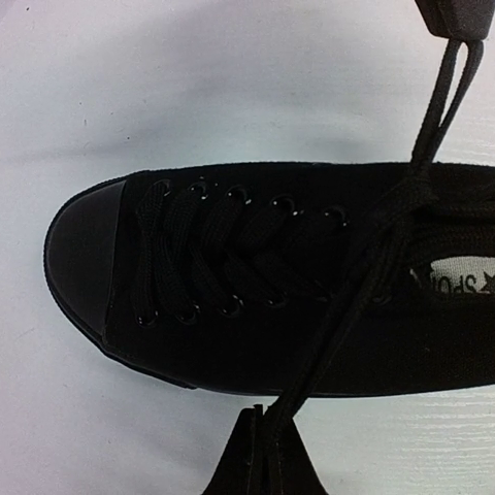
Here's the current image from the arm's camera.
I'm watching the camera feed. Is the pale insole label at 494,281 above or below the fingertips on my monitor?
above

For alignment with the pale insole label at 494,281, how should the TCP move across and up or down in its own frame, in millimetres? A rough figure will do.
63 mm right, 40 mm up

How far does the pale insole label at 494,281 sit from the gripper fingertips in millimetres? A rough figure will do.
~76 mm

